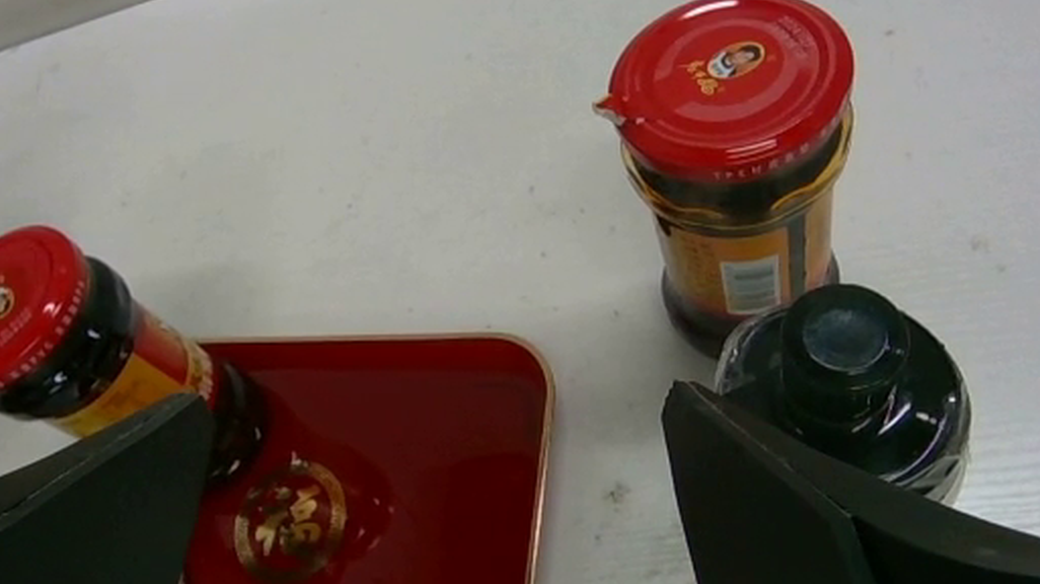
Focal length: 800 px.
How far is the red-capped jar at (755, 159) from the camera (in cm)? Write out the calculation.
Physical size ≈ 6.0 cm
Opposite edges: (645, 198), (852, 125)
Apparent size = √((852 - 645)² + (198 - 125)²) = 219 px
Depth = focal length · physical size / apparent size = 800 · 6.0 / 219 = 21.9 cm
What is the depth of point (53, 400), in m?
0.282
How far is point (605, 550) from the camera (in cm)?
30.0
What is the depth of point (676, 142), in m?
0.215
